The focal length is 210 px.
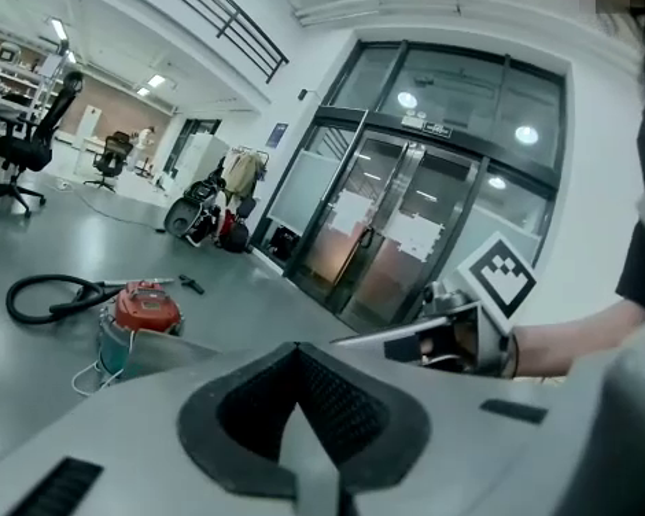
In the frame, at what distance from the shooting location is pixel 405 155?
239.1 cm

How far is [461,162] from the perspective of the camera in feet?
6.874

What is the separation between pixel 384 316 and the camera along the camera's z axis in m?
2.400

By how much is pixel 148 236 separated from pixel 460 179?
3.547 metres

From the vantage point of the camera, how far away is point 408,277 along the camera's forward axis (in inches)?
91.40

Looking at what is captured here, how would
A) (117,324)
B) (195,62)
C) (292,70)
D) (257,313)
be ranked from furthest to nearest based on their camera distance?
(292,70) → (195,62) → (257,313) → (117,324)

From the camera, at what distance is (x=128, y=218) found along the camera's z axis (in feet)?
5.942

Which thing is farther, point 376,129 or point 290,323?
point 376,129

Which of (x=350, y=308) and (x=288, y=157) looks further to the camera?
(x=288, y=157)

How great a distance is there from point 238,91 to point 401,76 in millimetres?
2791

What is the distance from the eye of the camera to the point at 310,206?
3.002 metres

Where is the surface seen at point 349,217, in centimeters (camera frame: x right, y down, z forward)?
(35.8, -52.9, 269.3)

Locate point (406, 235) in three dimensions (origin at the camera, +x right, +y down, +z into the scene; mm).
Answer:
(987, -253, 2359)

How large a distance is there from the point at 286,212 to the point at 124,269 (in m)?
2.411

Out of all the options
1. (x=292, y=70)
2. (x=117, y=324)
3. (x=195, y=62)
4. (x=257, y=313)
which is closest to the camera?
(x=117, y=324)

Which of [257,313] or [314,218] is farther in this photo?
[314,218]

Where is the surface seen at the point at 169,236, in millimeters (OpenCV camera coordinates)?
(-1817, -228, 2064)

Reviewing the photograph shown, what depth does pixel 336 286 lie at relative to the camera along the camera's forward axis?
2.702 metres

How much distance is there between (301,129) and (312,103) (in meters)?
0.490

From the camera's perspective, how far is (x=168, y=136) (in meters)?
5.411

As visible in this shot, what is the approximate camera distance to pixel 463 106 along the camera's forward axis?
2201 millimetres

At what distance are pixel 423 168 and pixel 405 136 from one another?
0.508 m

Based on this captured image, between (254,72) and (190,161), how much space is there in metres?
2.189
